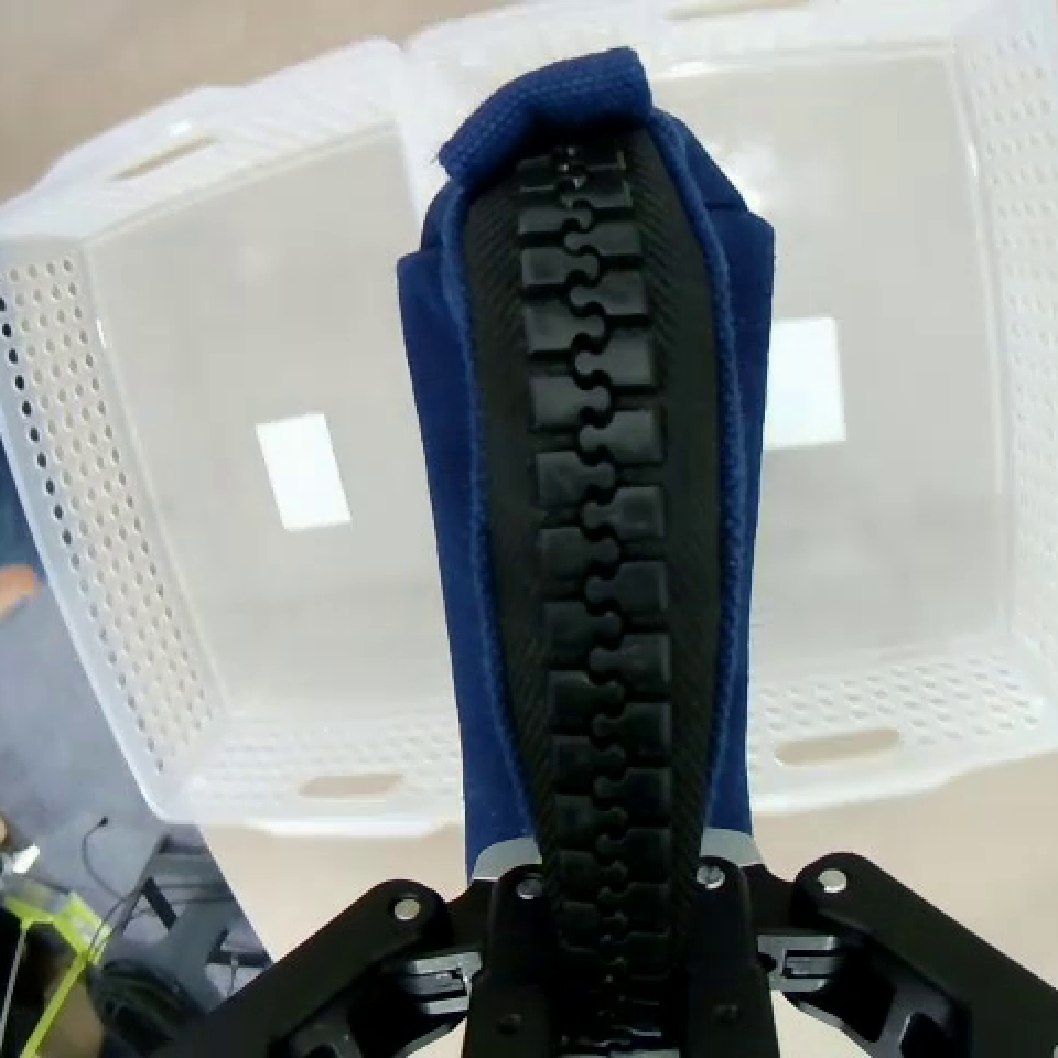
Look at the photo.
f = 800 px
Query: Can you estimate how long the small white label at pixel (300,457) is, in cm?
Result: 5.1
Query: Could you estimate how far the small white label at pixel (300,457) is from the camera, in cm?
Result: 34.2
